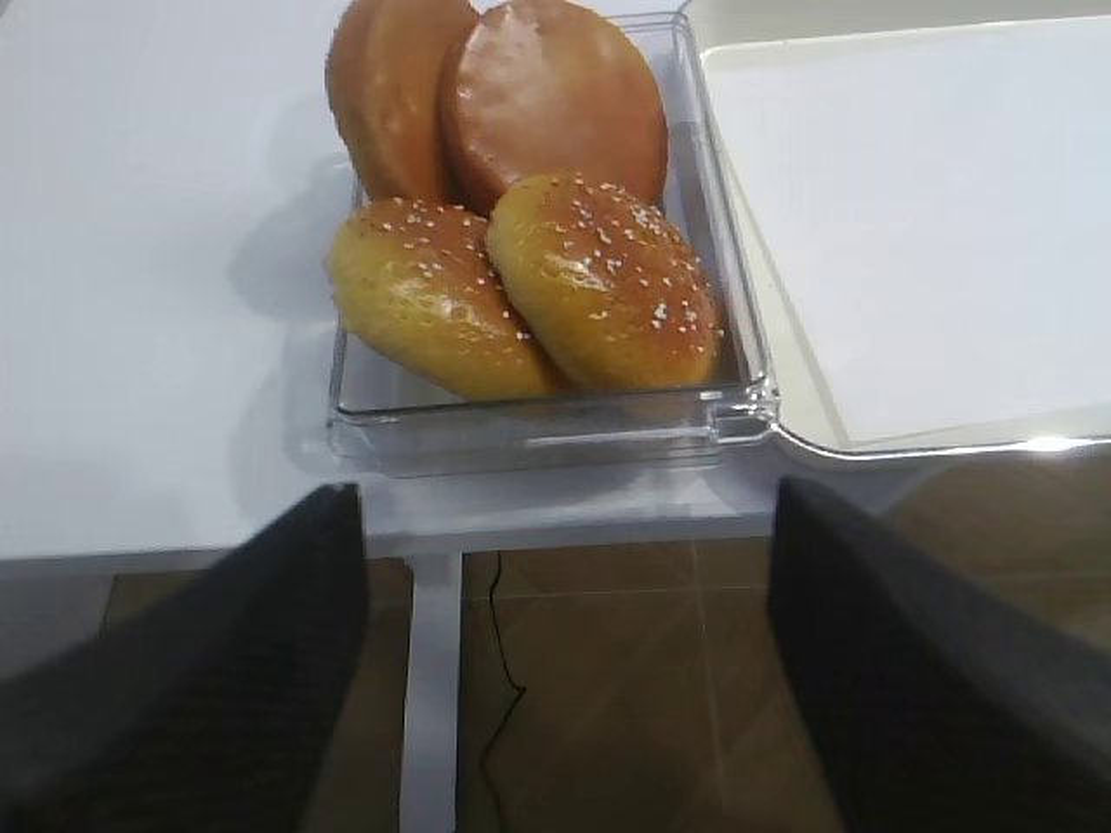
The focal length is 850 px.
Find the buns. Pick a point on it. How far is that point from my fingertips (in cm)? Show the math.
Where the fingertips would meet: at (564, 573), depth ≈ 12.1 cm
Buns: at (523, 261), depth ≈ 24.7 cm
Ahead = object depth - fingertip depth = 24.7 - 12.1 = 12.6 cm
Right of the fingertips ≈ -1.1 cm
Down from the fingertips ≈ -6.2 cm
Distance = sqrt(ahead^2 + right^2 + down^2) = sqrt(12.6^2 + (-1.1)^2 + (-6.2)^2) = 14.1 cm
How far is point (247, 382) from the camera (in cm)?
32.2
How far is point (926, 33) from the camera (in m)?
0.410
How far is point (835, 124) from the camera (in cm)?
38.0
